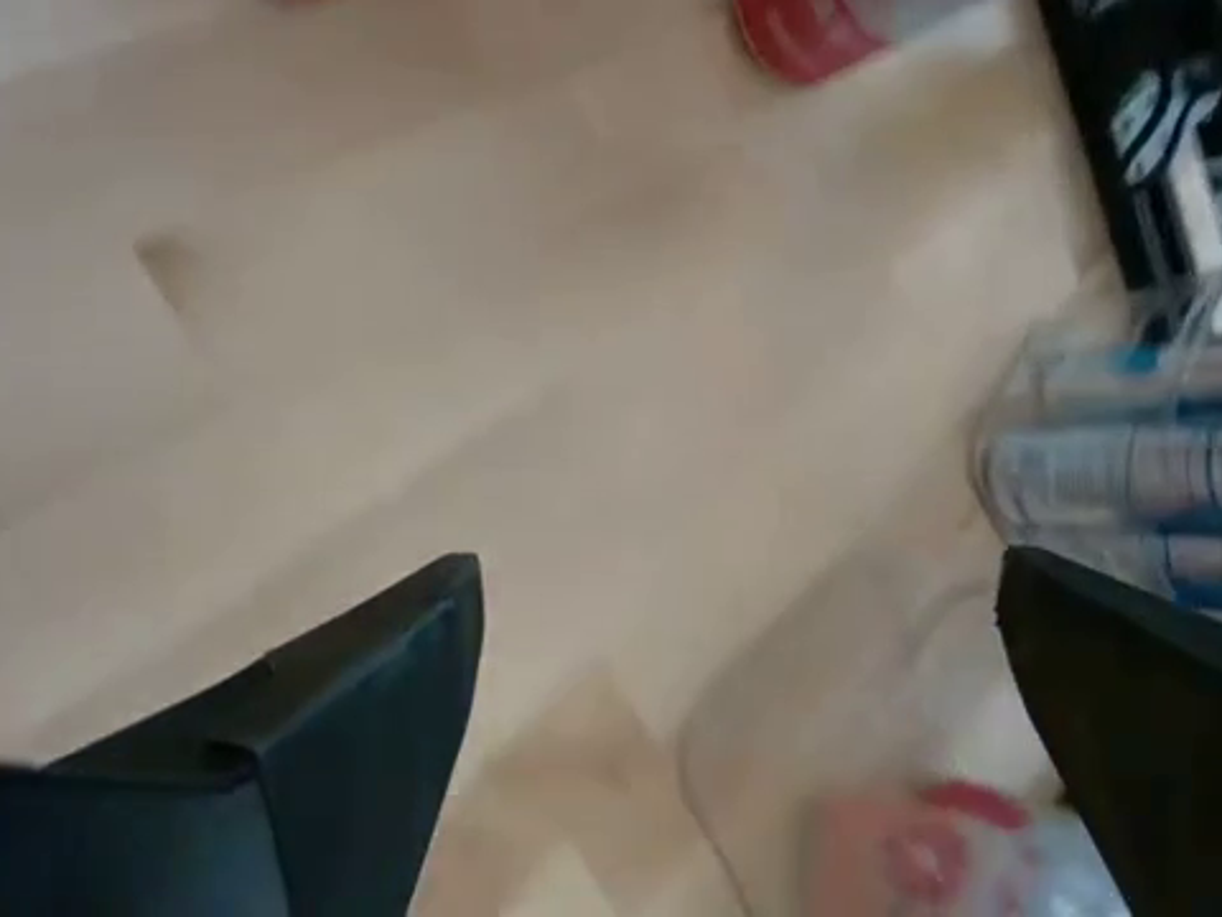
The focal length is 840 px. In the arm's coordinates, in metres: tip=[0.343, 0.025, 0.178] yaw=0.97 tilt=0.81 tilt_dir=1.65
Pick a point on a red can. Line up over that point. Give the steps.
Red can: at (828, 39)
Spot straight below the gripper: (308, 574)
Offset right in the image ≈ 0.184 m
Offset up in the image ≈ 0.221 m
Image right, in the arm's axes = (cos(yaw), sin(yaw)) = (cos(0.97), sin(0.97)) = (0.565, 0.825)
Image up, in the arm's axes = (-sin(yaw), cos(yaw)) = (-0.825, 0.565)
Move = offset right × image right + offset up × image up = 0.184 × (0.565, 0.825) + 0.221 × (-0.825, 0.565) = (-0.078, 0.277) m
Goal = tip + move = (0.343, 0.025) + (-0.078, 0.277) = (0.265, 0.302) m
Length of the move = √((-0.078)² + 0.277²) = 0.288 m
Lined up before moving (within 0.02 m)? 0.288 ≥ 0.02, so no
